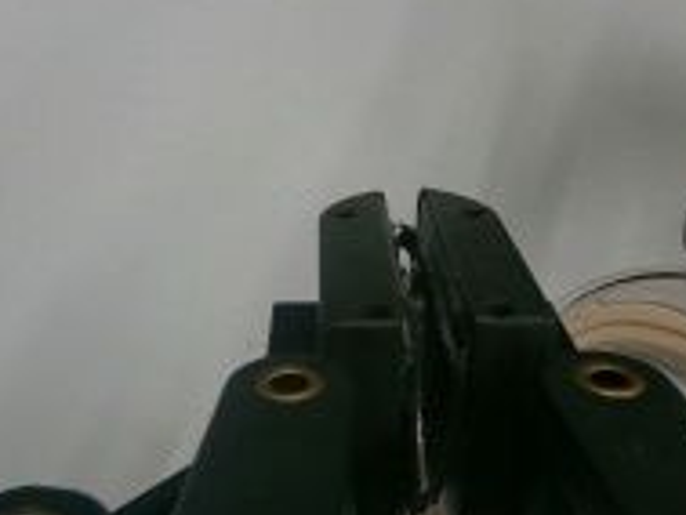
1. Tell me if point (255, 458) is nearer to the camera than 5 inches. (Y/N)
Y.
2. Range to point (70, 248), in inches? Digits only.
8.3
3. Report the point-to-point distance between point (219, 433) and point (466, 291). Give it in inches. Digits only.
1.3
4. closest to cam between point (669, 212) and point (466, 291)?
point (466, 291)
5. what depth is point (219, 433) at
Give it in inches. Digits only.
2.7
